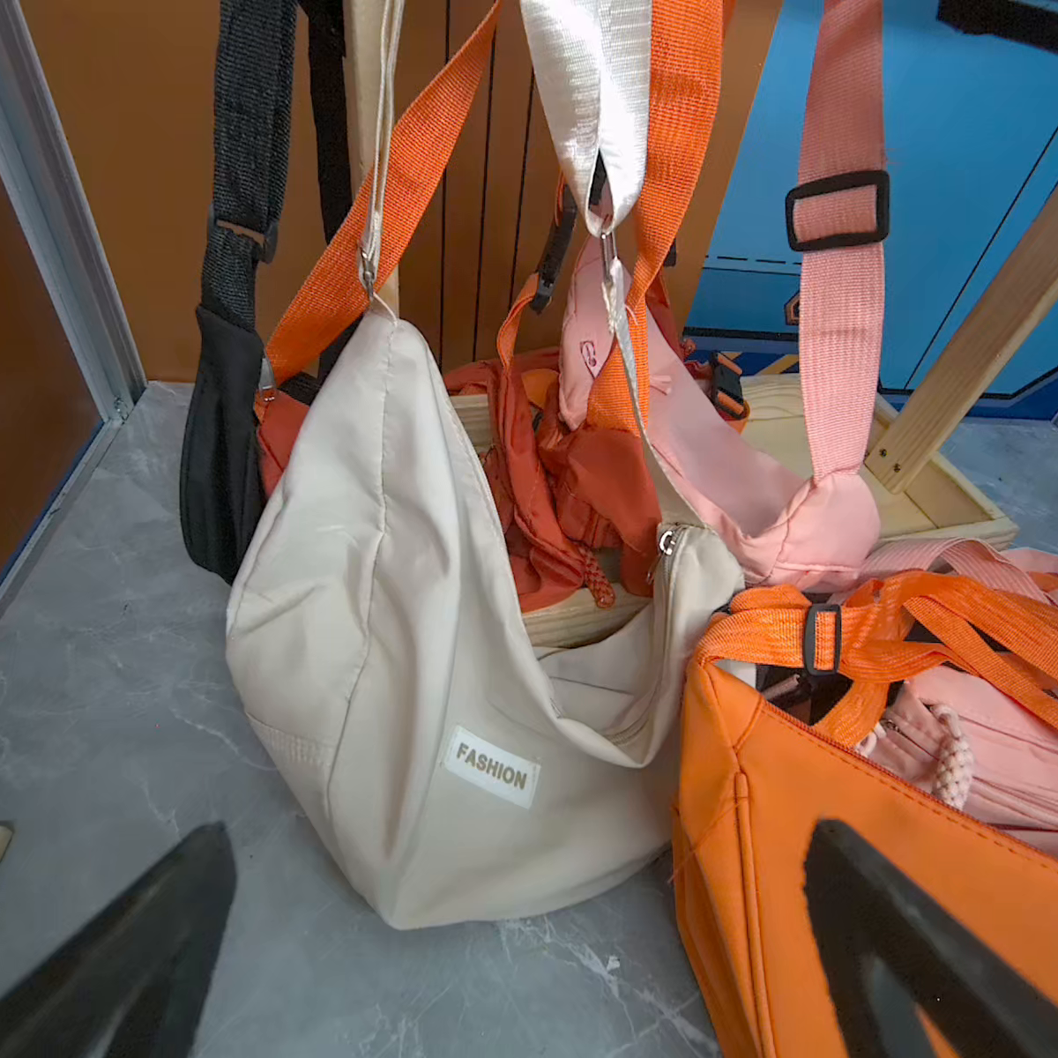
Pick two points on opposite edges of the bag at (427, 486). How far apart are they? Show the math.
Actual span ≈ 34.1 cm
Edge pixels: (327, 251), (599, 891)
Span in the image = sqrt((599 - 327)^2 + (891 - 251)^2) = 695 px
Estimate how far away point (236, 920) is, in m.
0.307
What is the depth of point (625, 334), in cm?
28.3
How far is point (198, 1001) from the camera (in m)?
0.083
